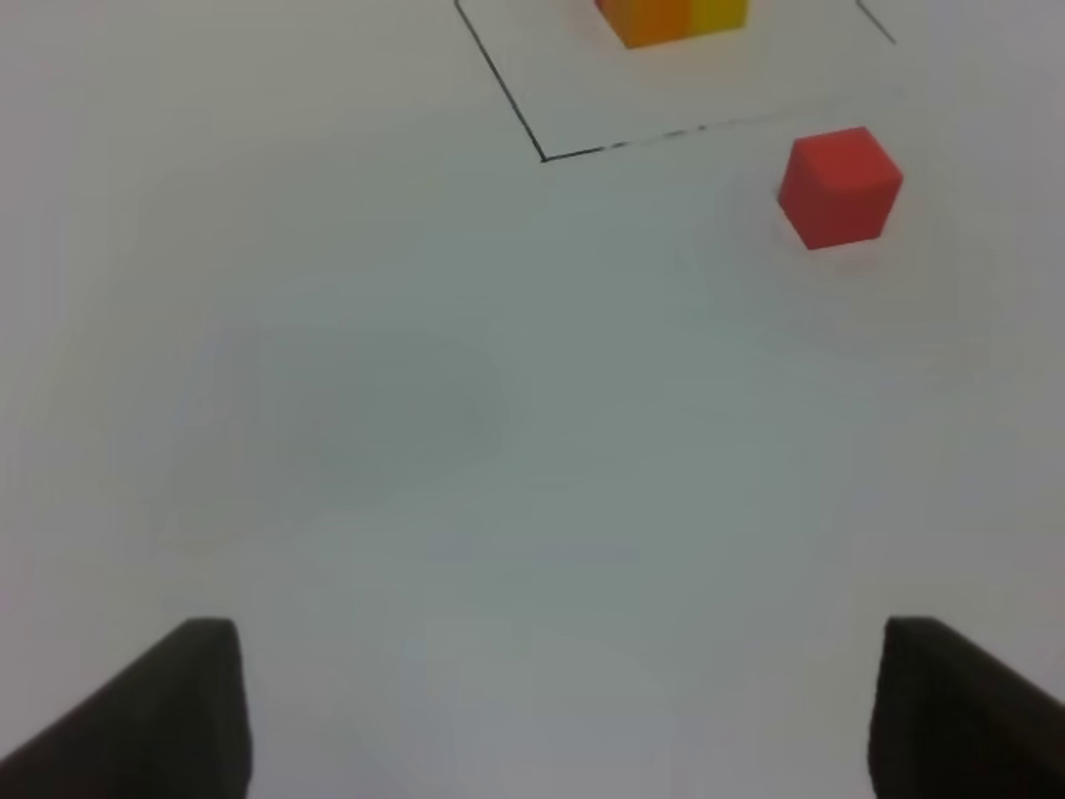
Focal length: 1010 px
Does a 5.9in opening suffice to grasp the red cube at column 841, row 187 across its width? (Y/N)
Y
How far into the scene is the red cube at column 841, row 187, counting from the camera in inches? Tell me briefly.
19in.
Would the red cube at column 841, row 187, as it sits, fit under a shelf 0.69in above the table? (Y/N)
N
